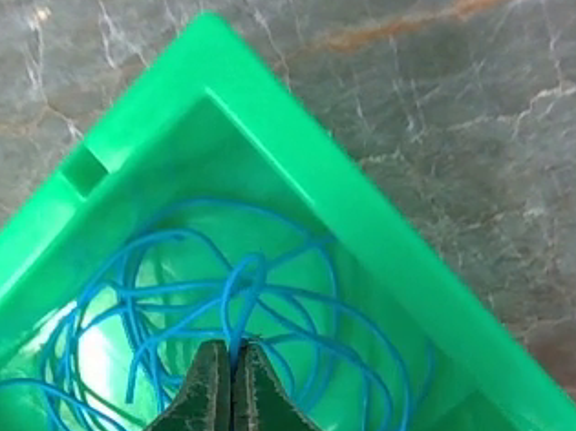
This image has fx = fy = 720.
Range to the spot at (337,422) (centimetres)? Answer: About 20.5 centimetres
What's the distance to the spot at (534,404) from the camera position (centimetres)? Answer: About 12.2 centimetres
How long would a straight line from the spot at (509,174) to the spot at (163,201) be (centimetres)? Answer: About 9.4 centimetres
